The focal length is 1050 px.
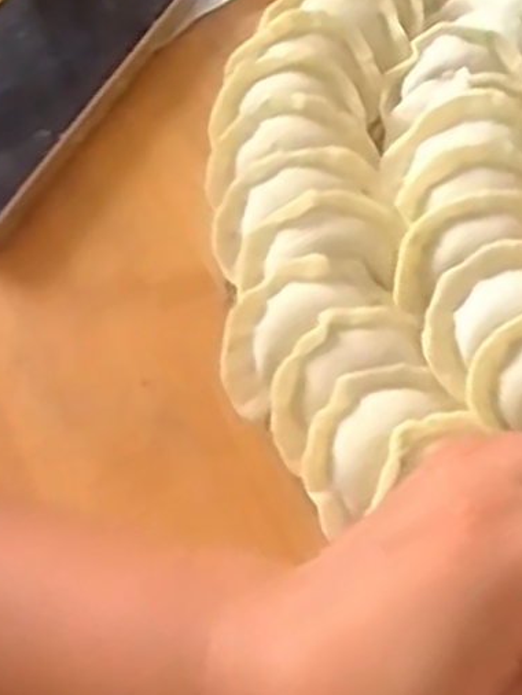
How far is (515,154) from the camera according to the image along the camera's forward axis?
36.3cm

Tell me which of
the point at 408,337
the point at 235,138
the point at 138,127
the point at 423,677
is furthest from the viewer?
the point at 138,127

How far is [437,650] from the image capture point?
197 millimetres

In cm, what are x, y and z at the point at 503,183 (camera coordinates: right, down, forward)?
(8.4, -5.7, 36.1)

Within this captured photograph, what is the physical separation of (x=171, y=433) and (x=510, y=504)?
18.6cm

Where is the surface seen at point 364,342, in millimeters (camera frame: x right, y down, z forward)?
(34, -2, 343)

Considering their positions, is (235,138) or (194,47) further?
(194,47)

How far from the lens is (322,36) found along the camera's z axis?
41.1 centimetres

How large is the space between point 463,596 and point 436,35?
272mm

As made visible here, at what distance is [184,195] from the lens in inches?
16.28

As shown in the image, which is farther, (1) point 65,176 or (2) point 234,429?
(1) point 65,176

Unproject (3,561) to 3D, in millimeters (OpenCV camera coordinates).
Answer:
(-66, 54, 276)

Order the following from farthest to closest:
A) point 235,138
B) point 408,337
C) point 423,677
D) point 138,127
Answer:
point 138,127
point 235,138
point 408,337
point 423,677

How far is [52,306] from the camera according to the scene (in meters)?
0.396

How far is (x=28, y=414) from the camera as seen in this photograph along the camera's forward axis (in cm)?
37.4

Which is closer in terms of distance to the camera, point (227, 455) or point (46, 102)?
point (227, 455)

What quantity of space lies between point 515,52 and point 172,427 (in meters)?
0.191

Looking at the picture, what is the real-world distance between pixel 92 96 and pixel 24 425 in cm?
14.2

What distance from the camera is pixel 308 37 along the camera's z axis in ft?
1.348

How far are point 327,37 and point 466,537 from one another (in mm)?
268

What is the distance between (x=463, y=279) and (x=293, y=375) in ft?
0.219

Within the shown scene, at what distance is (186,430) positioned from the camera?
36.5 cm

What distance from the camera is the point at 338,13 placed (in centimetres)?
41.5
